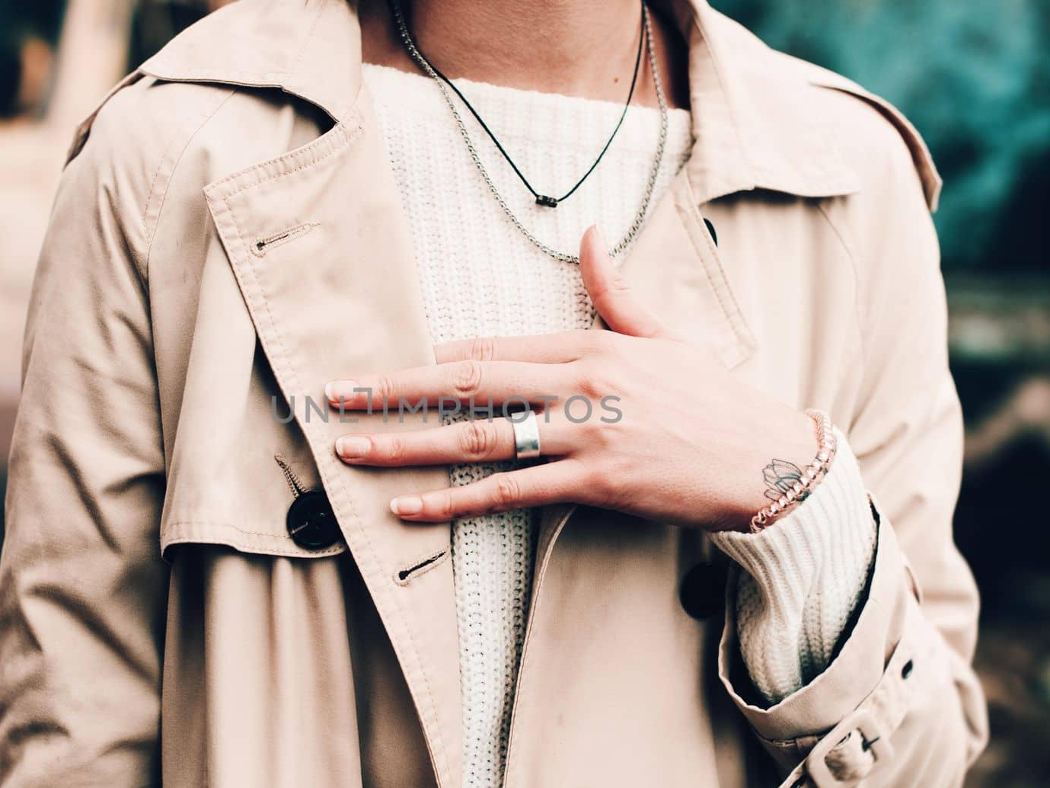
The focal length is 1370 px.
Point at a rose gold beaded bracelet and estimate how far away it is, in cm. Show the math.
Pixel: (806, 475)
Endpoints: (760, 532), (831, 421)
Apparent size = sqrt((831 - 760)**2 + (532 - 421)**2) = 132 px
Physical size ~ 7.3 cm
Distance = focal length * physical size / apparent size = 1370 * 7.3 / 132 = 75.8 cm
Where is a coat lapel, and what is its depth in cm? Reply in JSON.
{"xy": [342, 331], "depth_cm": 75.1}
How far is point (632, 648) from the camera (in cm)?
78.0
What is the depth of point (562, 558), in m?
0.775
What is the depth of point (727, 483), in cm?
75.0
